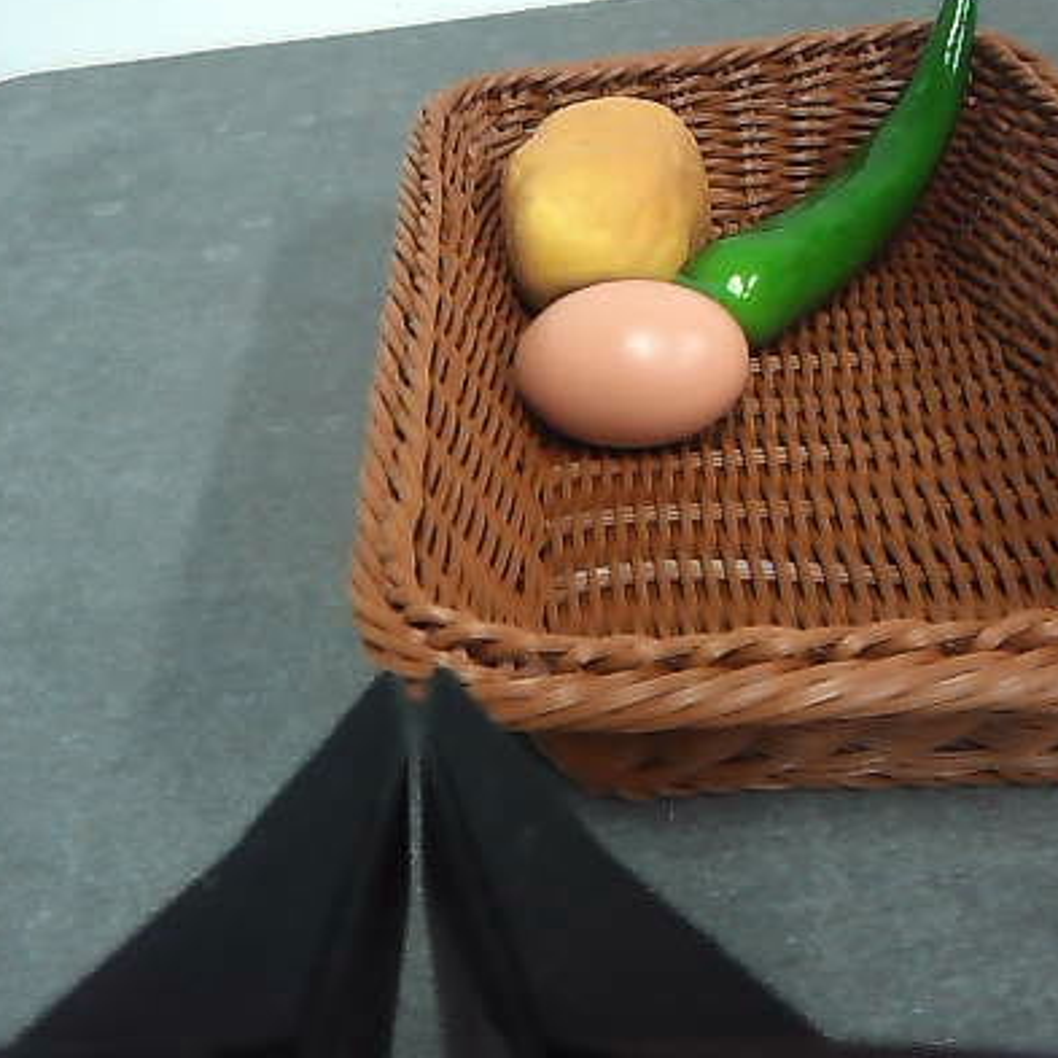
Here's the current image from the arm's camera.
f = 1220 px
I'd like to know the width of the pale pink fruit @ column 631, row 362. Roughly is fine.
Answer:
Around 6 cm.
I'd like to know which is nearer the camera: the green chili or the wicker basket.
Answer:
The wicker basket.
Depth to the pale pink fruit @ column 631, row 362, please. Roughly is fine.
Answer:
Around 30 cm.
